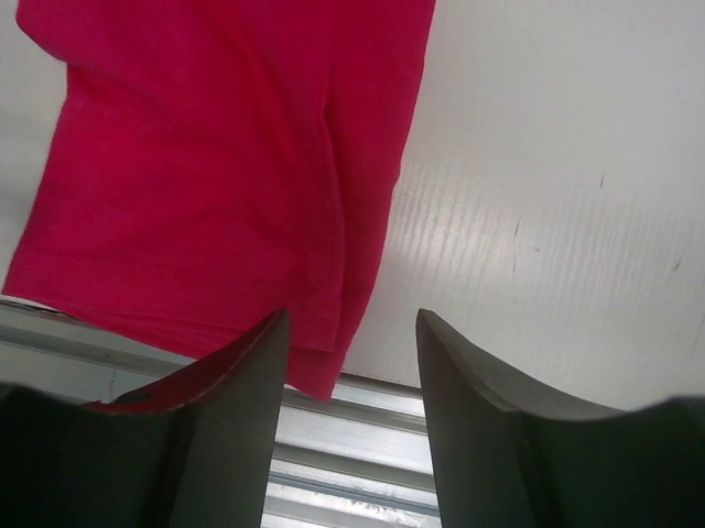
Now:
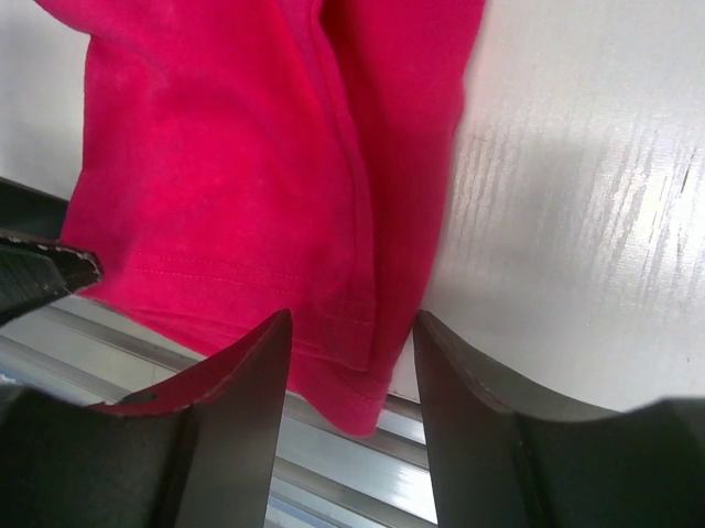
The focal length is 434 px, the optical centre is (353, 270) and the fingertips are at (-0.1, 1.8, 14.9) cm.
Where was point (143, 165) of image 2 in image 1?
[123, 188]
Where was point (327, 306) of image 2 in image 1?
[301, 308]
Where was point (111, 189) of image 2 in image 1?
[85, 206]
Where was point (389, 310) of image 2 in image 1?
[348, 311]
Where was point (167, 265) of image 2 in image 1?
[152, 275]
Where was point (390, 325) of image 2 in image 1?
[348, 321]
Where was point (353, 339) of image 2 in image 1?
[323, 332]
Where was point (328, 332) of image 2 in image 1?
[297, 327]
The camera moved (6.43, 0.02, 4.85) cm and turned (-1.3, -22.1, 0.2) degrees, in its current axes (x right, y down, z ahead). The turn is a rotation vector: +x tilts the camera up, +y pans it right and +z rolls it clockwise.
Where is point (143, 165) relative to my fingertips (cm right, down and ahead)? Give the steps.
Match in image 1: (123, 188)
Lens distortion: small
With the camera's turn undone = (123, 188) rotated by (1.3, 22.1, -0.2) degrees = (308, 188)
Disparity in x = 308 - 143 = 165 px
Pixels from centre = 308 - 353 = -45 px
Depth = (focal length × move right - pixels from centre × move ahead) / disparity = (434 × 6.43 - (-45) × 4.85) / 165 = (2790.62 - (-218.25)) / 165 = 3008.87 / 165 = 18.2 cm
Right of the camera = (x - centre x) × depth / focal length = (143 - 353) × 18.2 / 434 = -8.8 cm
Down from the camera = (y - centre y) × depth / focal length = (165 - 270) × 18.2 / 434 = -4.4 cm
From the fingertips = (right, down, depth) - fingertips = (-8.8, -4.4, 18.2) - (-0.1, 1.8, 14.9) = (-8.7, -6.2, 3.3) cm
Is that point where the fingertips would close? no
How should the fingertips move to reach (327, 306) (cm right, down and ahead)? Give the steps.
Match in image 1: (301, 308)
Lens distortion: small
With the camera's turn undone = (301, 308) rotated by (1.3, 22.1, -0.2) degrees = (472, 299)
Disparity in x = 472 - 327 = 145 px
Pixels from centre = 472 - 353 = 119 px
Depth = (focal length × move right - pixels from centre × move ahead) / disparity = (434 × 6.43 - 119 × 4.85) / 145 = (2790.62 - 577.15) / 145 = 2213.47 / 145 = 15.3 cm
Right of the camera = (x - centre x) × depth / focal length = (327 - 353) × 15.3 / 434 = -0.9 cm
Down from the camera = (y - centre y) × depth / focal length = (306 - 270) × 15.3 / 434 = 1.3 cm
From the fingertips = (right, down, depth) - fingertips = (-0.9, 1.3, 15.3) - (-0.1, 1.8, 14.9) = (-0.8, -0.5, 0.4) cm
Is that point where the fingertips would close? maybe
